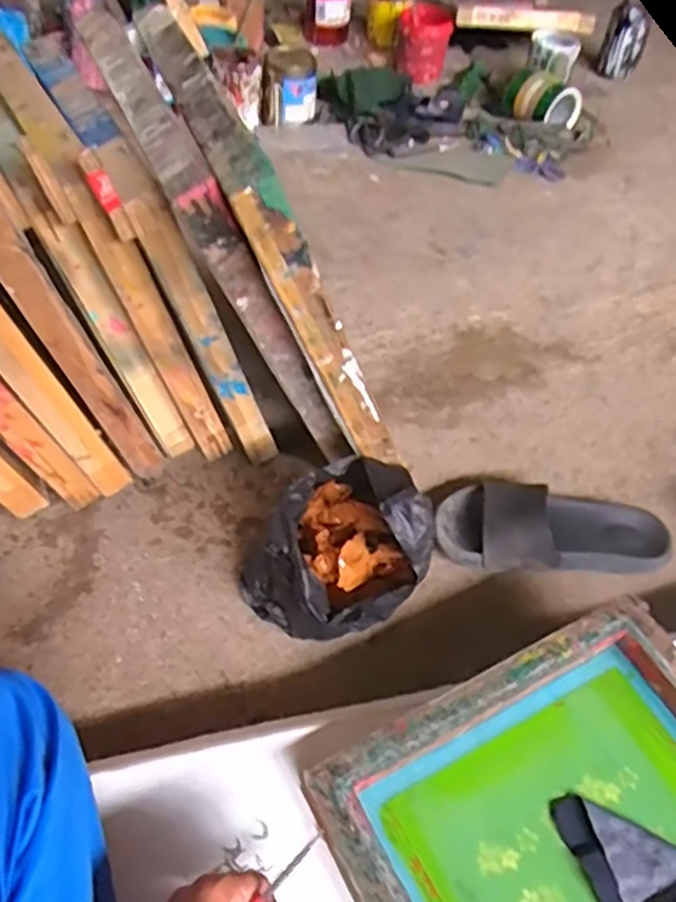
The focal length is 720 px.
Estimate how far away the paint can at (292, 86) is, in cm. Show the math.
Opposite edges: (289, 46), (289, 124)
Real span ≈ 15.9 cm
Apparent span = 124 - 46 = 78 px
Depth = focal length × real span / apparent span = 720 × 15.9 / 78 = 146.8 cm
